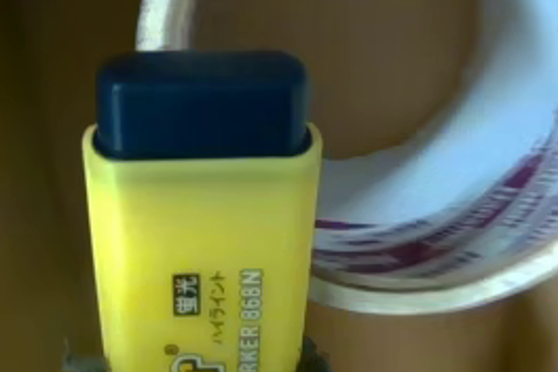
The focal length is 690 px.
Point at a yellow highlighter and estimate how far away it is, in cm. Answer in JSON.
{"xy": [201, 144], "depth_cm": 7.1}
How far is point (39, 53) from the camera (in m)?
0.181
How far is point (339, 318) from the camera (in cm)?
21.0
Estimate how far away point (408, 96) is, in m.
0.187
